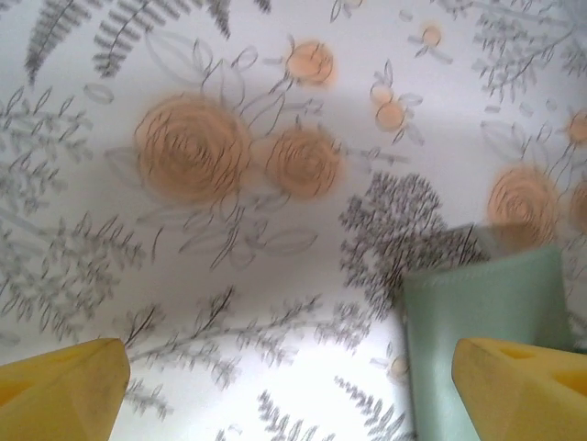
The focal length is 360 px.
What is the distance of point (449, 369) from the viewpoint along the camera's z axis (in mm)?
134

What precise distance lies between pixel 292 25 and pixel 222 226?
0.273 feet

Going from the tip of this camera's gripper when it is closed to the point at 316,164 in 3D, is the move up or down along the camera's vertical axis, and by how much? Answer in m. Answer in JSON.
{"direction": "up", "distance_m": 0.056}

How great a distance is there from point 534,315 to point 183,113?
15.4 centimetres

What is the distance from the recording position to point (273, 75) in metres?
0.137

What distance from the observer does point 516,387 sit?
0.074 m

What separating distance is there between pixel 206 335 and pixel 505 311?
0.370ft

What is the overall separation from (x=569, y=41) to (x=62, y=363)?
9.39 inches

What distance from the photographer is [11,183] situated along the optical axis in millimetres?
114

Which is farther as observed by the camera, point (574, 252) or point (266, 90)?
point (574, 252)

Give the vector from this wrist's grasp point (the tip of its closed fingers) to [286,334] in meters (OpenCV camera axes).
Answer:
(-0.006, 0.008, 0.040)

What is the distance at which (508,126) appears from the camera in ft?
0.535

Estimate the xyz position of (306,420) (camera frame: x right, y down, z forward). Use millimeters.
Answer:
(4, 75, 134)

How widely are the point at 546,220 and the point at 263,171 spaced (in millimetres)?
135

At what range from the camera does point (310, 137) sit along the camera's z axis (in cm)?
13.9

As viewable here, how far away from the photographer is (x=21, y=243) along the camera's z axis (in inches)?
4.48

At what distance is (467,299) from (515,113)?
0.093 m

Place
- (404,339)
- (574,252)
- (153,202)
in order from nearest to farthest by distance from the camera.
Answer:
(153,202)
(404,339)
(574,252)

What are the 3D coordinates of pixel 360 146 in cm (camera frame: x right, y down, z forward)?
(2.6, -3.0, 14.4)

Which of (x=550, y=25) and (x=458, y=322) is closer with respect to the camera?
(x=458, y=322)

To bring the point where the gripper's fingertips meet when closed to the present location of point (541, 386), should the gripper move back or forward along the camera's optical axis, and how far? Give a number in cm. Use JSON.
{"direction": "back", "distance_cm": 2.6}

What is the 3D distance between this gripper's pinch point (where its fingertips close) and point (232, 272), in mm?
47

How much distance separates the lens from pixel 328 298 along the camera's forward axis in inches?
5.45

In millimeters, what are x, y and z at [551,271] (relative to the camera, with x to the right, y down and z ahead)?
(104, 21, 144)

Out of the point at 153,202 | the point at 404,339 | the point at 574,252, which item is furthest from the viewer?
the point at 574,252

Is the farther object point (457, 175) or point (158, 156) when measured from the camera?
point (457, 175)

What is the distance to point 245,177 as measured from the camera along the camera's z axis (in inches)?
5.22
